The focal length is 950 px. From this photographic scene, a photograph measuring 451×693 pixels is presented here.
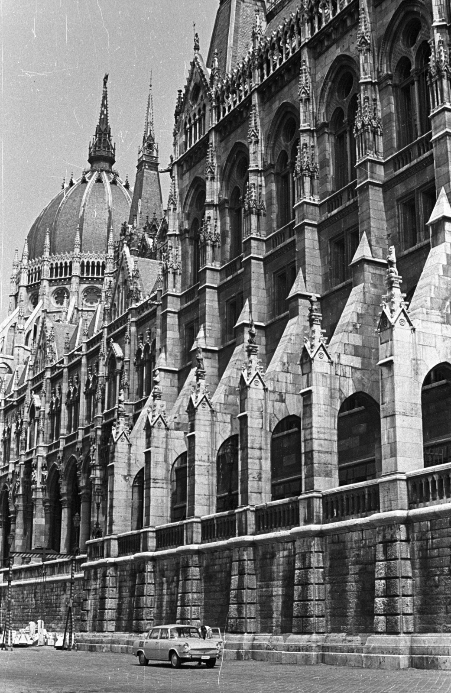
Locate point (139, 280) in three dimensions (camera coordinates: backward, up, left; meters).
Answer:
(-59.97, 4.18, 5.45)

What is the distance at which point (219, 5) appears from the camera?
194 feet

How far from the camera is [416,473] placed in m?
25.8

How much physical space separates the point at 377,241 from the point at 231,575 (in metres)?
13.5

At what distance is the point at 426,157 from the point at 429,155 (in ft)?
0.64

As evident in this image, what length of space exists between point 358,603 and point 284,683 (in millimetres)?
6726

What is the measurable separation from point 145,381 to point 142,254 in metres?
21.3

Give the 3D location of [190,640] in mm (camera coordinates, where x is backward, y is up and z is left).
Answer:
(-29438, -9121, 1075)

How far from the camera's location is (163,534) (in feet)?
136

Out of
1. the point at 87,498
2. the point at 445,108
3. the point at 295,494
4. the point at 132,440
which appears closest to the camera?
the point at 445,108

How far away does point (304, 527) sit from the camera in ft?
98.6

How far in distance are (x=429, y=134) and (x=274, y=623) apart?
58.4 feet

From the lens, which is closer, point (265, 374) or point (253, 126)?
point (265, 374)

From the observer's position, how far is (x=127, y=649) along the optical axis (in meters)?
41.3

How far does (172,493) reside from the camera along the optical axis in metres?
48.2

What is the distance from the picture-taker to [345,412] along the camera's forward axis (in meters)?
36.0

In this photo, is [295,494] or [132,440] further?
[132,440]

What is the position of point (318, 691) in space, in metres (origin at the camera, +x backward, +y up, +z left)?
(-19.14, -6.97, -1.87)

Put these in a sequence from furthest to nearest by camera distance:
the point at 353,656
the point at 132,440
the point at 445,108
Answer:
the point at 132,440 > the point at 445,108 > the point at 353,656

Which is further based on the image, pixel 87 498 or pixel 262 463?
pixel 87 498

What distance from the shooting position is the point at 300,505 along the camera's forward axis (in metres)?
30.9

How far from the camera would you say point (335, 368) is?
105 ft

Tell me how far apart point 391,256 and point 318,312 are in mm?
8377
